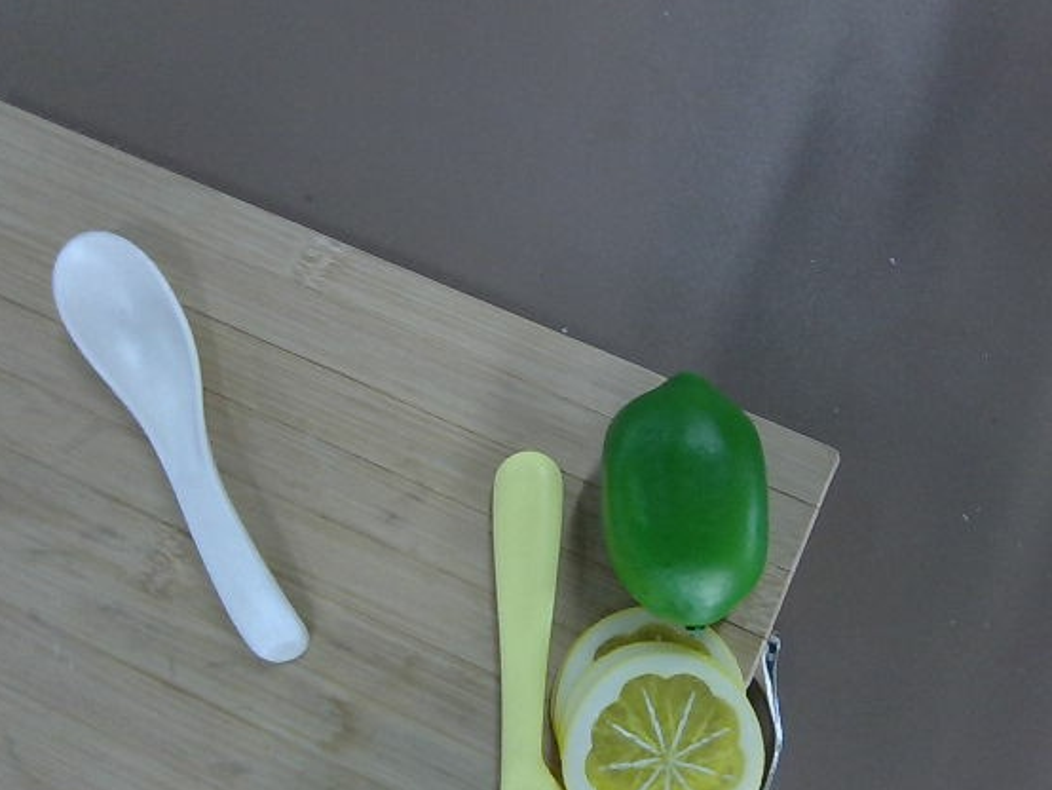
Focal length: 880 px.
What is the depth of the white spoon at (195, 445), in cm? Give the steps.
True size ≈ 14.8 cm
Opposite edges: (77, 235), (307, 642)
Apparent size = √((307 − 77)² + (642 − 235)²) = 467 px
Distance from the camera = focal length × true size ÷ apparent size = 880 × 14.8 ÷ 467 = 27.9 cm
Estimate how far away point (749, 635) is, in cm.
27.4
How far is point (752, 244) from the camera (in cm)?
31.1
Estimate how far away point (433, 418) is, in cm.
28.8
